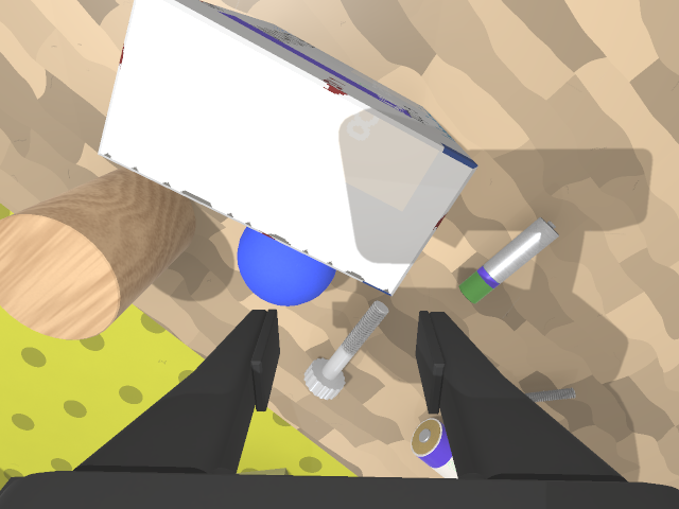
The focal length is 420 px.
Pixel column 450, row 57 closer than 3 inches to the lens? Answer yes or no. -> no
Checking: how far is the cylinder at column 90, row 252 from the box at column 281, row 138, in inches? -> 3.4 inches
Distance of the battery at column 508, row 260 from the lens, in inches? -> 6.8 inches
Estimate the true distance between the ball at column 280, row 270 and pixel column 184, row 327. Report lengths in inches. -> 3.6 inches
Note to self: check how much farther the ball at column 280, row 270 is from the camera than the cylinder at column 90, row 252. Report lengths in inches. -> 0.9 inches
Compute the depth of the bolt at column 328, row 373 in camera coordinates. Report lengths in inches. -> 7.9 inches
